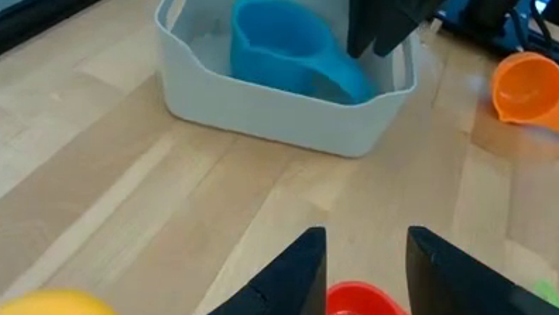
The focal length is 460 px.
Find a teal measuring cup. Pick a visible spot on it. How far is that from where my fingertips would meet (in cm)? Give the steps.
Where the fingertips would meet: at (364, 244), depth: about 11.0 cm
Teal measuring cup: at (281, 40), depth: about 40.7 cm
Forward = object depth - fingertip depth = 40.7 - 11.0 = 29.7 cm
Right of the fingertips: about -4.6 cm
Down from the fingertips: about -13.0 cm
Straight-line distance = sqrt(forward^2 + right^2 + down^2) = sqrt(29.7^2 + (-4.6)^2 + (-13.0)^2) = 32.7 cm
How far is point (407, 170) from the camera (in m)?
0.40
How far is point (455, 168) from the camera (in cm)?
42.2
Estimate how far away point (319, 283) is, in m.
0.08
